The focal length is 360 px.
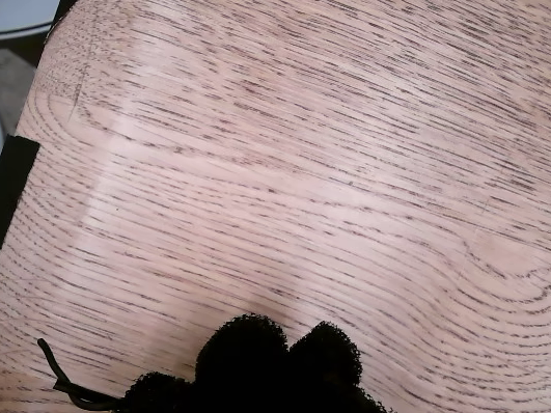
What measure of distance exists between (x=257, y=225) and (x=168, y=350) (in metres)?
0.04

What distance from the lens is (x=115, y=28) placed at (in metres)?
0.10

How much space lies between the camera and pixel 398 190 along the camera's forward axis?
111 millimetres

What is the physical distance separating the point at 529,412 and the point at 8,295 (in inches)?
6.35

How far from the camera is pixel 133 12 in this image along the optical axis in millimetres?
101

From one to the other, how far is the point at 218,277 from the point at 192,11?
76mm

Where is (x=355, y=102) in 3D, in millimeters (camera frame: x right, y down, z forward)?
(24, -31, 109)

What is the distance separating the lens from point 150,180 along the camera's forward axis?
0.10 metres

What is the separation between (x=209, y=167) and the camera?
10.4cm

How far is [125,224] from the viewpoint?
101 mm

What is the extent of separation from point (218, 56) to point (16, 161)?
64 mm

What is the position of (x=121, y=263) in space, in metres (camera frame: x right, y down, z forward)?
(-0.043, 0.016, 0.101)

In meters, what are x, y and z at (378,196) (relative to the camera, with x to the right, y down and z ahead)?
(0.031, -0.003, 0.110)

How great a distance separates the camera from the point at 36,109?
10.0 cm

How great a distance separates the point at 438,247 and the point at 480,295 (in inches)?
0.81

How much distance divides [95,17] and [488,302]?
144 millimetres

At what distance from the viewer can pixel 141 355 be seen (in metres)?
0.10

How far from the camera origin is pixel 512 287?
115 millimetres
